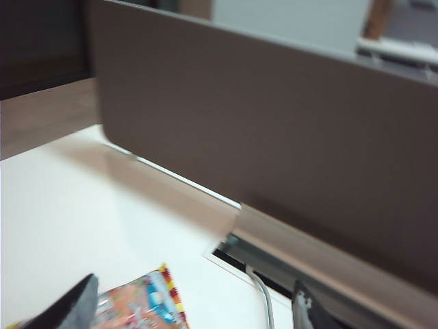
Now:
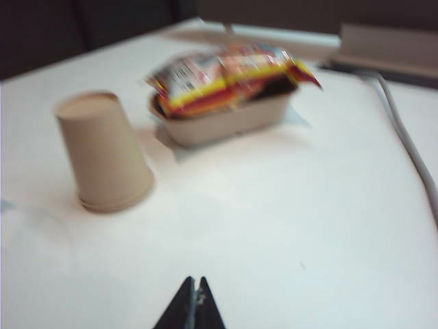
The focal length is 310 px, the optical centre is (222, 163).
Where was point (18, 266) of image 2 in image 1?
out of view
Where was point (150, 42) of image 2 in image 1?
[39, 161]
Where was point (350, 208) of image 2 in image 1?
out of view
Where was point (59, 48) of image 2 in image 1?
out of view
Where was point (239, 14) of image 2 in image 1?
[145, 150]
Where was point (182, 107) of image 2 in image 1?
out of view
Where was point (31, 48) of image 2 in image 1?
out of view
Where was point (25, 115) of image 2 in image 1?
out of view
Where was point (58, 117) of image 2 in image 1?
out of view
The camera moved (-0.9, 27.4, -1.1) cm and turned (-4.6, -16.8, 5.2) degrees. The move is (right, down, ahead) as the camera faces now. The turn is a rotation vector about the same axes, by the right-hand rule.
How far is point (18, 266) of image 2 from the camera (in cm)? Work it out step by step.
Match in image 1: out of view, so can't triangulate
Depth ≈ 25.5 cm
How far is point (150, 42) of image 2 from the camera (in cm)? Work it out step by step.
Match in image 1: (39, 161)
Lens distortion: small
Corrected for the turn = (39, 161) rotated by (4.6, 16.8, -5.2) degrees = (145, 148)
Parallax in y = 148 − 42 = 106 px
Pixels from centre = 148 − 163 = -15 px
Depth = (focal length × move down − pixels from centre × move ahead) / parallax = (310 × 27.4 − (-15) × (-1.1)) / 106 = (8494 − 16.5) / 106 = 8477.5 / 106 = 80.0 cm
